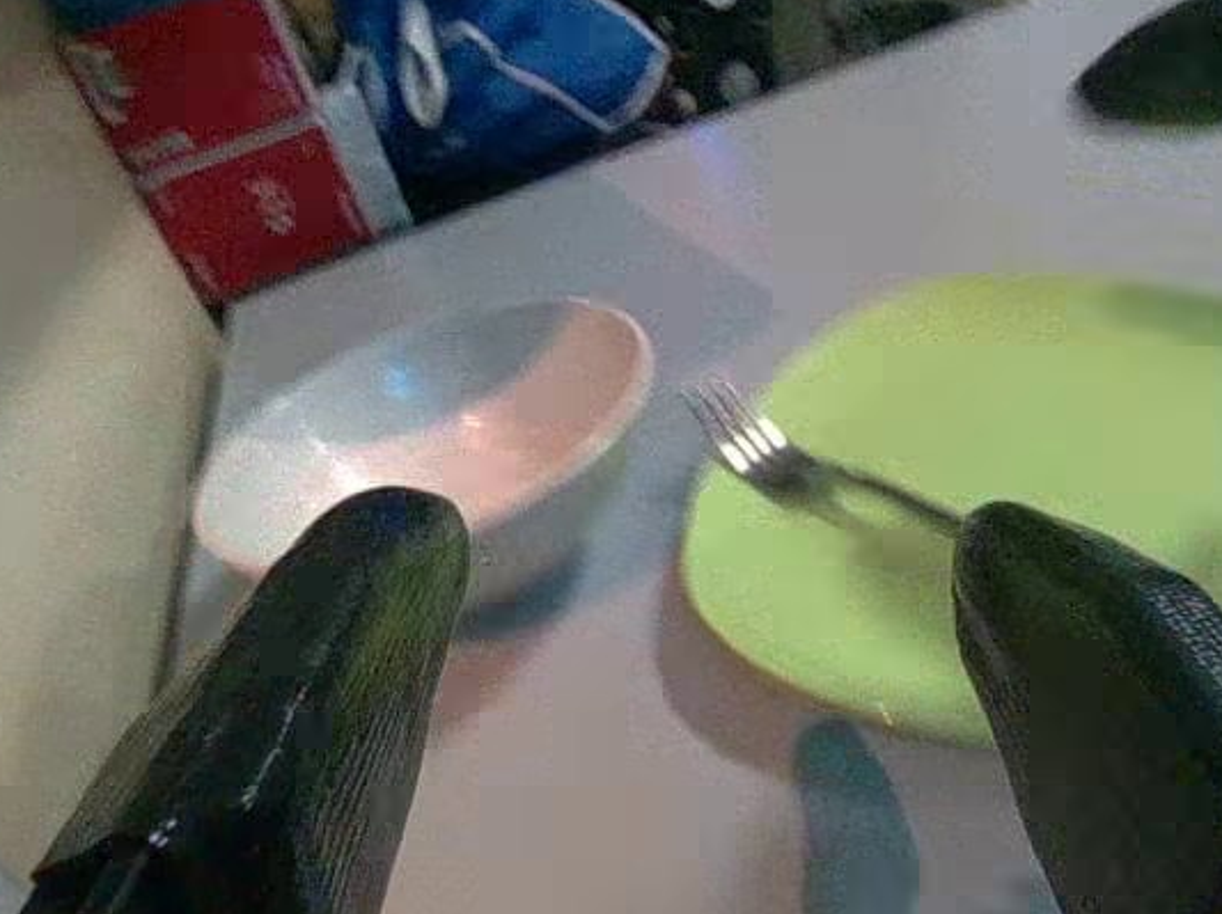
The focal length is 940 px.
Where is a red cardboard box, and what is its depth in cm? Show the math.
Position in the image: (255, 209)
Edge pixels: (170, 243), (343, 169)
Size in pixels = sqrt((343 - 170)^2 + (243 - 169)^2) = 188 px
Actual size: about 14.4 cm
Distance = focal length * actual size / size in pixels = 940 * 14.4 / 188 = 72.0 cm
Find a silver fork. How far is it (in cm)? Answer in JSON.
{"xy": [750, 445], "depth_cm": 33.3}
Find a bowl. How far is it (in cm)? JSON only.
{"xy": [500, 411], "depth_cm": 37.0}
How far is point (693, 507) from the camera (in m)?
0.31
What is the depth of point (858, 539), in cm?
29.3
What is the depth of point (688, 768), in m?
0.25
